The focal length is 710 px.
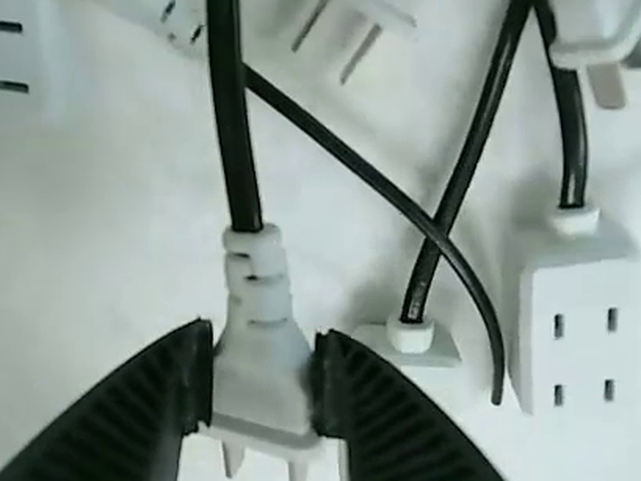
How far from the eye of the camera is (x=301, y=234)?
0.18m

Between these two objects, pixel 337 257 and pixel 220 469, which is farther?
pixel 220 469

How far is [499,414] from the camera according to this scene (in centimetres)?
21.0

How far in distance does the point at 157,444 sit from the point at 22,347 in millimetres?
118

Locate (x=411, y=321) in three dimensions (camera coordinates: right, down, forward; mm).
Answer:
(23, 21, 182)

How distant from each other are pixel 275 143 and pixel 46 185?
5.9 centimetres

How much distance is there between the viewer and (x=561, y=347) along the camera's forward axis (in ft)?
0.57

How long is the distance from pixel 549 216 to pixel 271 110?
0.07m

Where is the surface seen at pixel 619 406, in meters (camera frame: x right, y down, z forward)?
(0.074, 0.042, 0.184)

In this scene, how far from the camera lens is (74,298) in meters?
0.19

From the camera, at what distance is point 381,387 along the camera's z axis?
115 mm

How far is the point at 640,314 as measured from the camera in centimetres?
17.2

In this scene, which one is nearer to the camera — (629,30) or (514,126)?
(629,30)

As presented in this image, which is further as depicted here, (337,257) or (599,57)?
(337,257)

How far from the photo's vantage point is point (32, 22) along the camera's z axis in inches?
5.97

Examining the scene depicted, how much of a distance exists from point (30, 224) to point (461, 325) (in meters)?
0.12

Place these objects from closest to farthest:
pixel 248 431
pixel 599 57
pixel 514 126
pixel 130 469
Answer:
1. pixel 130 469
2. pixel 248 431
3. pixel 599 57
4. pixel 514 126

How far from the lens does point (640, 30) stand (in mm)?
145

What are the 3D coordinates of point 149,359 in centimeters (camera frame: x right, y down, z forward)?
(-2.8, 2.0, 11.6)

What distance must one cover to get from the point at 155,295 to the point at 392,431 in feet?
0.34

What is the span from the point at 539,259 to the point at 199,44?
0.296ft

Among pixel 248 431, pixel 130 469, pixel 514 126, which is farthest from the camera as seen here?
pixel 514 126

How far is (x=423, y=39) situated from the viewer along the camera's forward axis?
0.520 ft
